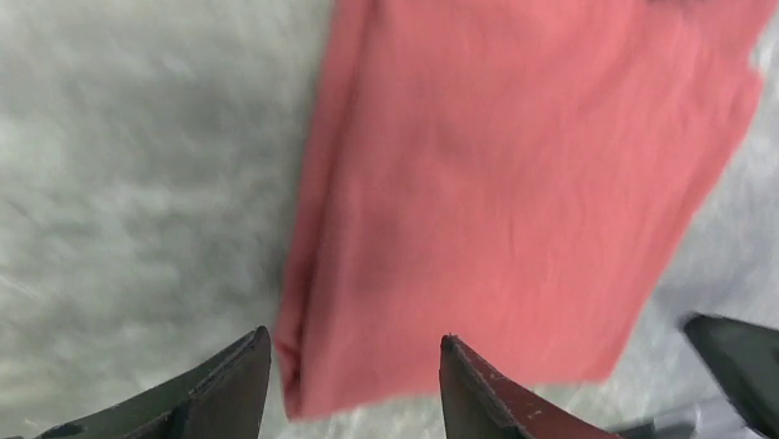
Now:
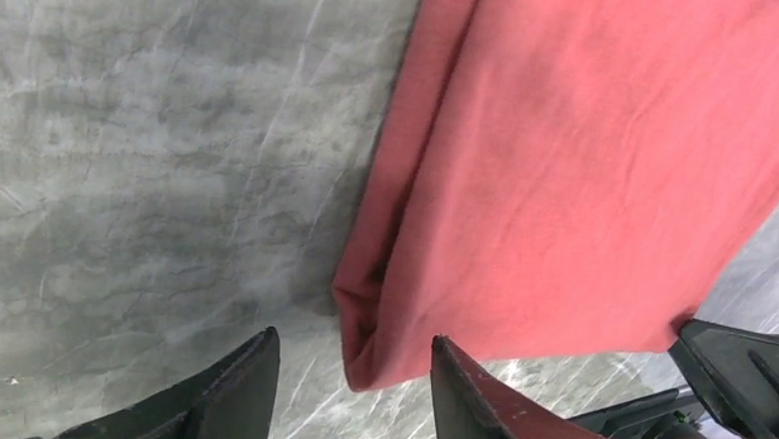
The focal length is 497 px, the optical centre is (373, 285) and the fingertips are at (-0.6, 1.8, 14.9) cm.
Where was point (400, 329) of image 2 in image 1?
[324, 370]
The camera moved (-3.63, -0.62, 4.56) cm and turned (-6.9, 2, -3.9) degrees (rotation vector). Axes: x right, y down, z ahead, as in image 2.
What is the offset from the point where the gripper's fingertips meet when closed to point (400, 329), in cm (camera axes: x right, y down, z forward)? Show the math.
Same point in image 1: (324, 370)
Lens distortion: small
Without the rotation = (324, 370) rotated by (6.9, -2, 3.9) degrees = (304, 306)
Shift in x = 304 - 400 = -96 px
Pixels from centre = 304 - 373 = -69 px
Depth = (focal length × move right - pixels from centre × move ahead) / shift = (497 × (-3.63) - (-69) × 4.56) / (-96) = (-1804.11 - (-314.64)) / (-96) = -1489.47 / (-96) = 15.5 cm
Right of the camera = (x - centre x) × depth / focal length = (400 - 373) × 15.5 / 497 = 0.8 cm
Down from the camera = (y - centre y) × depth / focal length = (329 - 285) × 15.5 / 497 = 1.4 cm
From the fingertips = (right, down, depth) - fingertips = (0.8, 1.4, 15.5) - (-0.6, 1.8, 14.9) = (1.4, -0.4, 0.6) cm
Between the fingers? maybe
